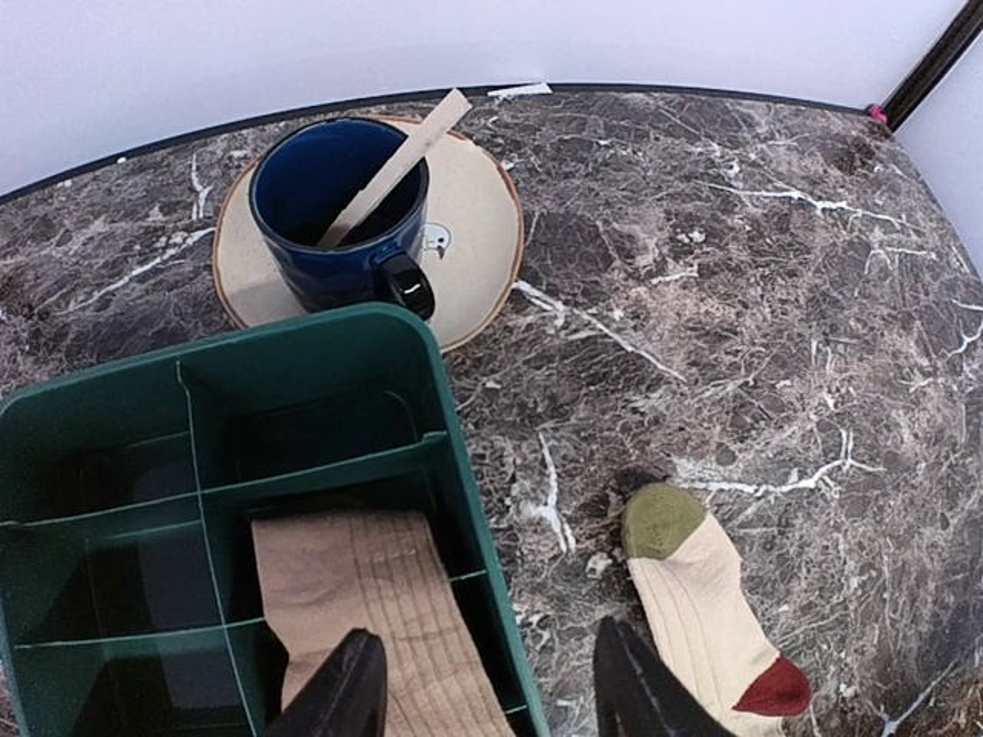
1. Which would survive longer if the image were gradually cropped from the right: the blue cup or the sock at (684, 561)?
the blue cup
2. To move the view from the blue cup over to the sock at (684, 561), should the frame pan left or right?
right
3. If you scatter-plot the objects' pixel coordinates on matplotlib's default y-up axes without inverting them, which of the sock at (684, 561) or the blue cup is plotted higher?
the sock
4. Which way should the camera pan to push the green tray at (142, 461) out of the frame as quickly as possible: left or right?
right
